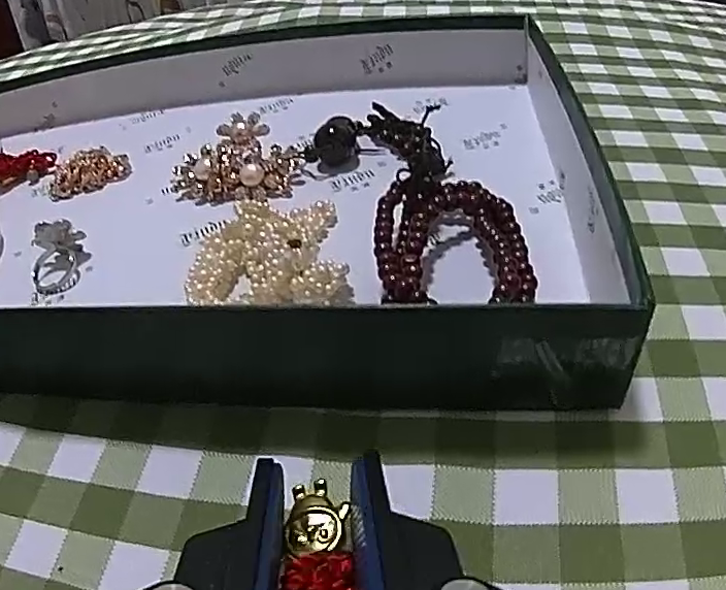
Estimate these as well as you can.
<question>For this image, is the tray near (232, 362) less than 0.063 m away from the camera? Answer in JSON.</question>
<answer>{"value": false}</answer>
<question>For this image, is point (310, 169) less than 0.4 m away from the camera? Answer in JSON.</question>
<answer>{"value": true}</answer>
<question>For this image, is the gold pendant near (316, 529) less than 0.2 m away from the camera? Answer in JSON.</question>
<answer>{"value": true}</answer>
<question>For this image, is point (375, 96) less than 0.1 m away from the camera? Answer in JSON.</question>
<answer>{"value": false}</answer>
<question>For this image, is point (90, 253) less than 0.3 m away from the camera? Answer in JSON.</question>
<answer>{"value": true}</answer>
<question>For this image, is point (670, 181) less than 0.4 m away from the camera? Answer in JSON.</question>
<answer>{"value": true}</answer>
